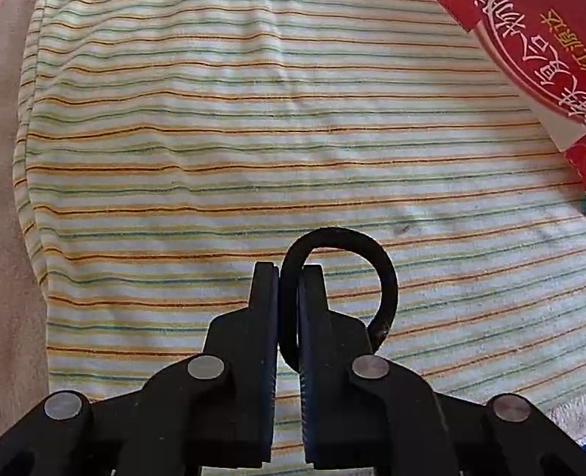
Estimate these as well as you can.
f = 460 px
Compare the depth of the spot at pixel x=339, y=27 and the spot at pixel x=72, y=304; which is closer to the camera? spot at pixel x=72, y=304
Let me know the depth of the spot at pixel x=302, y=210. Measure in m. 0.180
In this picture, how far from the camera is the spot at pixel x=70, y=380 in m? 0.140
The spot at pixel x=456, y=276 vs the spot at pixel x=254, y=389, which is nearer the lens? spot at pixel x=254, y=389
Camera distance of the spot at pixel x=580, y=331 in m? 0.183
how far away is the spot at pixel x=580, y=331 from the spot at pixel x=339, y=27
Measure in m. 0.195
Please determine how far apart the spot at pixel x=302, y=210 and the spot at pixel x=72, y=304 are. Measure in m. 0.094
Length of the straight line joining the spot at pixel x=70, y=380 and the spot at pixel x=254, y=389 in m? 0.094
